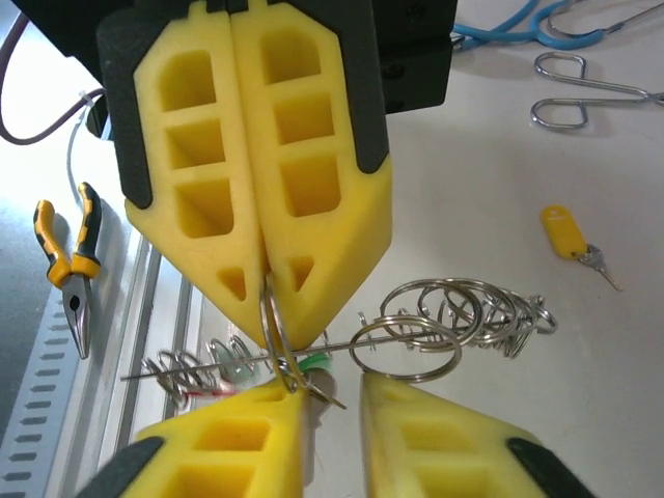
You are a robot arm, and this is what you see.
- Depth estimate for point (611, 116), please. I need it in meters.
= 0.355
- Camera distance of point (68, 129)? I need it in meters.
= 0.416
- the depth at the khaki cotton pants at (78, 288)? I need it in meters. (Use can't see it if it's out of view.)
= can't see it
- Need depth of the pliers at (67, 259) from the camera. I need it in meters. (Use can't see it if it's out of view.)
= 0.320
- Where in the image can you see a yellow key? (Use can't see it if it's out of view.)
= (565, 228)
